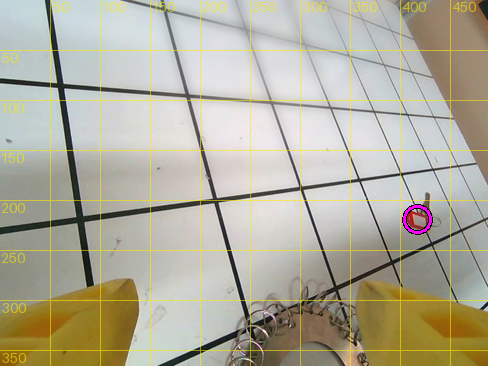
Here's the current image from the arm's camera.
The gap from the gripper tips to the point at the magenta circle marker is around 0.380 m.
